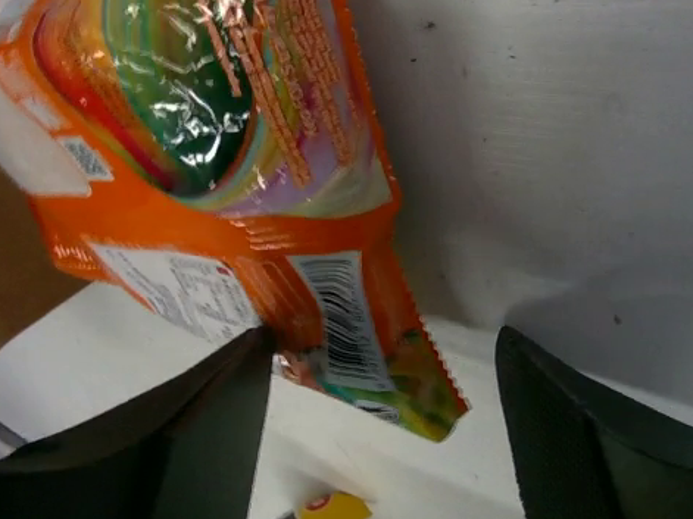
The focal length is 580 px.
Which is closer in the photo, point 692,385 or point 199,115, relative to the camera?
point 199,115

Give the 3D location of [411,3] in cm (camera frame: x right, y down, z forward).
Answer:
(1.3, -5.1, 11.4)

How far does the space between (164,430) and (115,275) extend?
0.092m

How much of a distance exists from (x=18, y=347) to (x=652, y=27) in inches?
19.17

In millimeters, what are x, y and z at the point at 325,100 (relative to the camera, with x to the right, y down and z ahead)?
(-3, -28, 101)

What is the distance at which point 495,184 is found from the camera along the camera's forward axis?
127 millimetres

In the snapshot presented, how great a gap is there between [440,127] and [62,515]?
0.099m

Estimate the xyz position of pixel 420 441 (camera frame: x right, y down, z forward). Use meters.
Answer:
(0.026, 0.065, 0.205)

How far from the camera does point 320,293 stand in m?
0.123

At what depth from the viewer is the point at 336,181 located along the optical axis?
0.108 m

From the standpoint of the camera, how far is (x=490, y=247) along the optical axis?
13.7 cm

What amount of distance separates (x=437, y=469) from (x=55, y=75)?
0.171m

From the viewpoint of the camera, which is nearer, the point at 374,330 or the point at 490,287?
the point at 374,330

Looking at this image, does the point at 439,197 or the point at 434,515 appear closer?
the point at 439,197

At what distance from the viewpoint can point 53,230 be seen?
0.176 meters

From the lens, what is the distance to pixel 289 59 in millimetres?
96

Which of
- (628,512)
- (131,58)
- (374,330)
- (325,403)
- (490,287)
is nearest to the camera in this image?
(628,512)

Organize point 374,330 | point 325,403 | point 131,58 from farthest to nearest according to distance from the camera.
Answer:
point 325,403 > point 374,330 > point 131,58

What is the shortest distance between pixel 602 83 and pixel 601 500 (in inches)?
2.81

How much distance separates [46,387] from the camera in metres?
0.482

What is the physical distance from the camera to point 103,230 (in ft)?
0.508

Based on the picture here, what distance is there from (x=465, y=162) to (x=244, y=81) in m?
0.053

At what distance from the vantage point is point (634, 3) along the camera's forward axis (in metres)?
0.091
